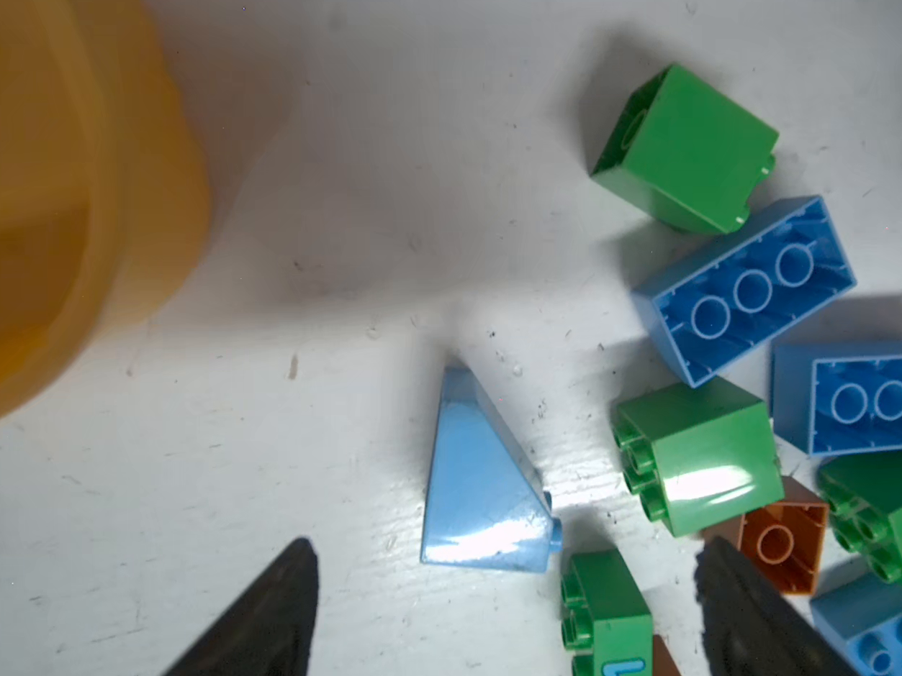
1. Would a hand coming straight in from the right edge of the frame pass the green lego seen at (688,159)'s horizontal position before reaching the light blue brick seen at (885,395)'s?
no
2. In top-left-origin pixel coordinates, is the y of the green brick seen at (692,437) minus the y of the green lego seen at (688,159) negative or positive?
positive
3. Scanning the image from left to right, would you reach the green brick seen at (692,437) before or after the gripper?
after
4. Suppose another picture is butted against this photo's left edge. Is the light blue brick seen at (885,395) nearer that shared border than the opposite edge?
no
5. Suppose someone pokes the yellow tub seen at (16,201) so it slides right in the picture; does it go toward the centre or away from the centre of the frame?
toward the centre
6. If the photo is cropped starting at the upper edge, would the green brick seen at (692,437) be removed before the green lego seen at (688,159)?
no
